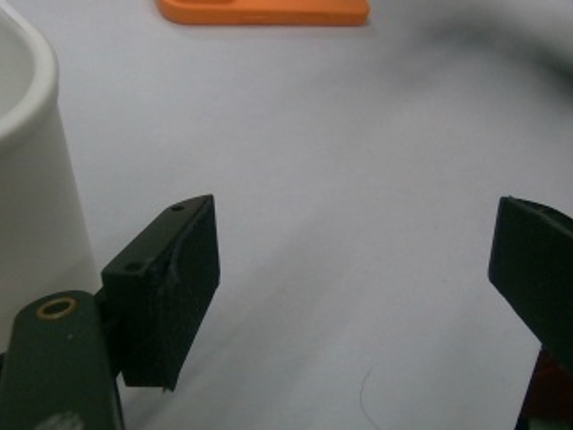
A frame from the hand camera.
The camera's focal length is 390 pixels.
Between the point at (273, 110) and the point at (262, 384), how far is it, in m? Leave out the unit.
0.143
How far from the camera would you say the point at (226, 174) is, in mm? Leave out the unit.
183
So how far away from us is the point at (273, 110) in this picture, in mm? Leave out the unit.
217
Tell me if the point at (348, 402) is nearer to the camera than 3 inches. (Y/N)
N.
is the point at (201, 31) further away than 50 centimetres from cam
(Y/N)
N.
